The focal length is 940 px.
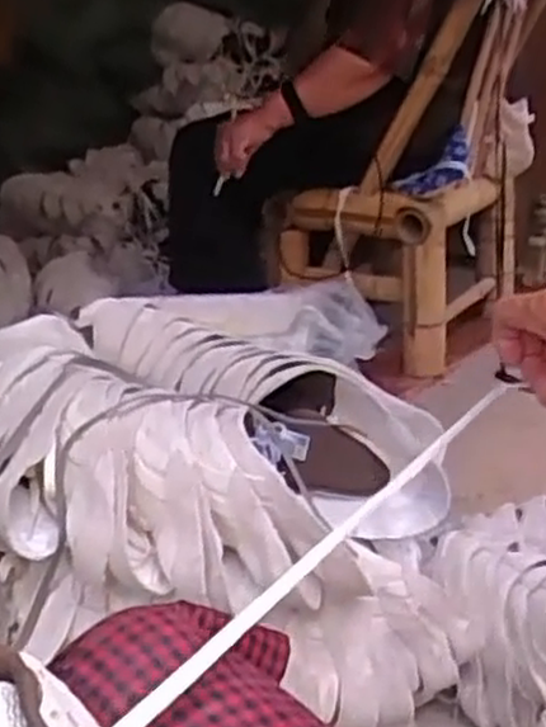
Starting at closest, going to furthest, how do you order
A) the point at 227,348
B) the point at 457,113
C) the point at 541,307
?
the point at 541,307
the point at 227,348
the point at 457,113

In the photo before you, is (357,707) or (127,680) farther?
(357,707)

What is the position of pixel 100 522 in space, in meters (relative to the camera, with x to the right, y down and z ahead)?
(-0.134, 0.125, 0.740)

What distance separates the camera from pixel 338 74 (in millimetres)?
1428

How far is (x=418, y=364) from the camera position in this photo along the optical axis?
5.388 ft

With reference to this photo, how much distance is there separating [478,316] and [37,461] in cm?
122.1

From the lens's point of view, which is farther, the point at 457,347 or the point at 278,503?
the point at 457,347

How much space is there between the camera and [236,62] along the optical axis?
235.8cm

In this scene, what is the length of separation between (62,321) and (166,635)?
1.673ft

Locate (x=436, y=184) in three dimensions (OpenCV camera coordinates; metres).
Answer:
(0.271, -0.295, 1.555)

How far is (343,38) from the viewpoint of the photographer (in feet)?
4.640

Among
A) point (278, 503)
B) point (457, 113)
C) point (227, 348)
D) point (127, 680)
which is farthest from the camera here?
point (457, 113)

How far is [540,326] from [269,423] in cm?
37.5

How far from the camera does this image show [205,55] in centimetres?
241.0

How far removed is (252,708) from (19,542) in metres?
0.400

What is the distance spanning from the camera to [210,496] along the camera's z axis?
73.8 cm

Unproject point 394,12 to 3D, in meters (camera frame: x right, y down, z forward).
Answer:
(0.181, -0.521, 1.411)

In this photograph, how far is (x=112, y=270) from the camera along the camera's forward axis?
6.885ft

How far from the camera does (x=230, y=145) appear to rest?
56.96 inches

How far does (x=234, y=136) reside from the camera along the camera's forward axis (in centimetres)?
146.4

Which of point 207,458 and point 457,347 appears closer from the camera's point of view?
point 207,458

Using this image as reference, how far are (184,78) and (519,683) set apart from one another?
1739 millimetres

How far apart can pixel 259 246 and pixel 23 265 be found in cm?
59.7
